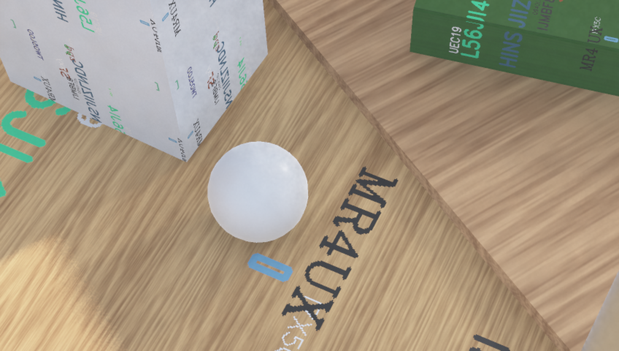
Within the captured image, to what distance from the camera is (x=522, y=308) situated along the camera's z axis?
387 millimetres

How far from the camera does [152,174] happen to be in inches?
16.81

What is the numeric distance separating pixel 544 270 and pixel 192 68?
0.521ft

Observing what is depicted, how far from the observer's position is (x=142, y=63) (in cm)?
38.4

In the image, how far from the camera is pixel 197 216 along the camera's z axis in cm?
41.4

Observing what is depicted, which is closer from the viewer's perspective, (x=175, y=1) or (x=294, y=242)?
(x=175, y=1)

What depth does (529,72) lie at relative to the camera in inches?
17.27

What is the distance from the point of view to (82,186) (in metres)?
0.425

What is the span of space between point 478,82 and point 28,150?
199 millimetres

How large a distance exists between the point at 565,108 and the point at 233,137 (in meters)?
0.144

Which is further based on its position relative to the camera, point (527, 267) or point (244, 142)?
point (244, 142)

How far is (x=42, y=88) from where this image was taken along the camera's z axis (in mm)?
446

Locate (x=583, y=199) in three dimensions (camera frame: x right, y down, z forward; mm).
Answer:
(111, 10, 405)

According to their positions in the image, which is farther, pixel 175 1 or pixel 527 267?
pixel 527 267

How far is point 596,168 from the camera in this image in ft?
1.355

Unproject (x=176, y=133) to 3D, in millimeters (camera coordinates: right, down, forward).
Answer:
(-55, -17, 414)

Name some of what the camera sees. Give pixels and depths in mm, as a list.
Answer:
- ball (258,191): 377 mm

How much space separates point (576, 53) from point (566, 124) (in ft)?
0.099
